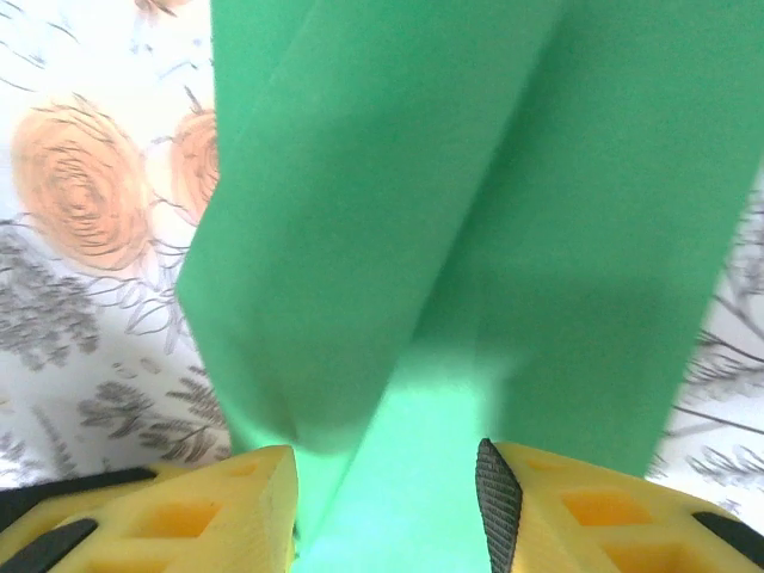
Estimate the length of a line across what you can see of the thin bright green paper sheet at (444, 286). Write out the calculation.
True span: about 10.7 cm
Opposite edges: (178, 286), (712, 286)
Span in pixels = 712 - 178 = 534 px
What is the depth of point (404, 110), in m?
0.077
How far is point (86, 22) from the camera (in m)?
0.093
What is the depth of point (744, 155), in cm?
6.8
